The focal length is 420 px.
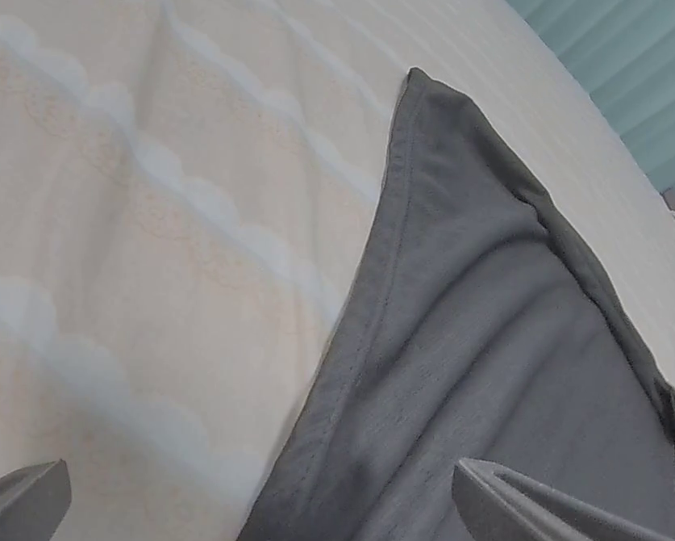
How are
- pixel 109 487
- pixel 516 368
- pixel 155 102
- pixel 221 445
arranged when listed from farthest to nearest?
pixel 516 368 > pixel 155 102 > pixel 221 445 > pixel 109 487

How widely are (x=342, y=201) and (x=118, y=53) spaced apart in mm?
119

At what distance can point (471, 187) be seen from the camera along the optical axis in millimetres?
285

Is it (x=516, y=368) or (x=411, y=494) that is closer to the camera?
(x=411, y=494)

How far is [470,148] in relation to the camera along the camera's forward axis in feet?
1.013

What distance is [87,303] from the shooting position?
0.352 feet

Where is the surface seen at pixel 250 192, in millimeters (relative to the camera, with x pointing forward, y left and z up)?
(163, 34, 31)

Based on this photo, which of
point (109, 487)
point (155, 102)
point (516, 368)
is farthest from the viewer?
point (516, 368)

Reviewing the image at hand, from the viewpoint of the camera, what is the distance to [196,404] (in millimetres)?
118

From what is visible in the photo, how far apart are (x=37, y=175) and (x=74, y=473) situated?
9.1 centimetres

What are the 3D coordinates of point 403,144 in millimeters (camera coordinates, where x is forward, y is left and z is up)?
(252, -42, 77)

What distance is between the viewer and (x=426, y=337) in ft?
0.630

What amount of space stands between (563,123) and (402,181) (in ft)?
1.751

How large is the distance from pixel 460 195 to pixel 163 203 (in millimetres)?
197

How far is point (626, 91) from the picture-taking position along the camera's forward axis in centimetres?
134.0

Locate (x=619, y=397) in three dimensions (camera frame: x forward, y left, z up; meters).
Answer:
(0.311, -0.234, -0.102)

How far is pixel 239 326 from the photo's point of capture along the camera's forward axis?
0.450 feet

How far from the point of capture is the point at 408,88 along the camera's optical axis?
0.921 feet

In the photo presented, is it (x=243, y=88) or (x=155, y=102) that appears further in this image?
(x=243, y=88)

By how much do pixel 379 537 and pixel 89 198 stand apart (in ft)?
0.504

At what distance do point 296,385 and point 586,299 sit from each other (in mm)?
298

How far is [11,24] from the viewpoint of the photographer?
0.390ft

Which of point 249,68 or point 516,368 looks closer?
point 249,68
